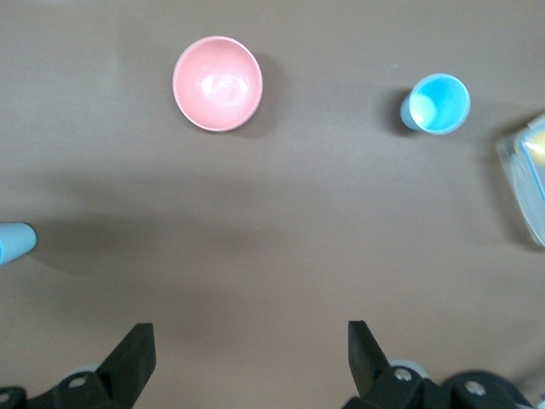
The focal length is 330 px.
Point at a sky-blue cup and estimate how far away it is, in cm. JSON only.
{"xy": [18, 236], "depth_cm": 56.0}
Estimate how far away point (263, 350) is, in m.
0.601
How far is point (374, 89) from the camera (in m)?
0.515
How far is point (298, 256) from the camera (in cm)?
56.8
